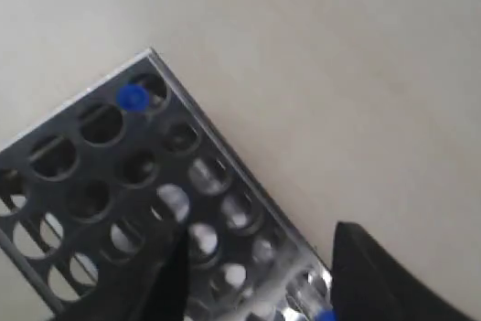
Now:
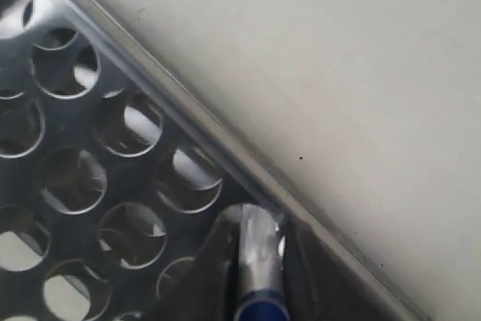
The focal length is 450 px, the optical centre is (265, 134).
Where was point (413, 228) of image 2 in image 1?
hidden
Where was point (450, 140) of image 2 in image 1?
[429, 252]
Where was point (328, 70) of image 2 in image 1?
[347, 191]
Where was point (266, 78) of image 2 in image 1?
[303, 191]
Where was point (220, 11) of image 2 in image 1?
[276, 140]
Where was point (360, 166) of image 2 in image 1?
hidden
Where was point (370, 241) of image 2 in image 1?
out of view
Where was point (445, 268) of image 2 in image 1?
out of view
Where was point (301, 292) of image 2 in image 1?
on the gripper
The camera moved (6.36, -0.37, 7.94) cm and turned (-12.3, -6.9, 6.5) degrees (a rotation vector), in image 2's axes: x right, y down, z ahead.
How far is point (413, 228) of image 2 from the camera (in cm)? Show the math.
Match in image 1: hidden, so can't triangulate
Depth by eye: about 23.8 cm
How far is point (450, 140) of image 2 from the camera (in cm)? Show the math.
Match in image 1: (429, 252)
Lens distortion: small
Without the rotation = (429, 252) rotated by (12.3, 6.9, -6.5) degrees = (495, 134)
Shift in x = 495 - 450 = 45 px
Pixels from centre = 495 - 265 = 230 px
Depth = (focal length * move right - pixels from centre * move ahead) / shift = (450 * 6.36 - 230 * 7.94) / 45 = (2862 - 1826.2) / 45 = 1035.8 / 45 = 23.0 cm
